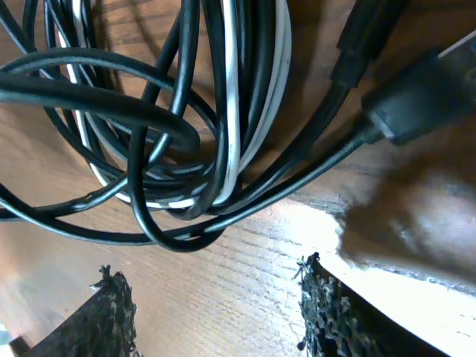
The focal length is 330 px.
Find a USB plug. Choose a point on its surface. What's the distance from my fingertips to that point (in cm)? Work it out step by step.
Where the fingertips would meet: at (207, 297), depth ≈ 9.5 cm
USB plug: at (441, 86), depth ≈ 6.9 cm
Ahead = object depth - fingertip depth = 6.9 - 9.5 = -2.6 cm
Right of the fingertips ≈ 5.0 cm
Down from the fingertips ≈ -5.5 cm
Straight-line distance = √(ahead² + right² + down²) = √((-2.6)² + 5.0² + (-5.5)²) = 7.9 cm
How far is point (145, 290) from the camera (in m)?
0.198
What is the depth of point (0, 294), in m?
0.587
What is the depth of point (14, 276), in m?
0.454
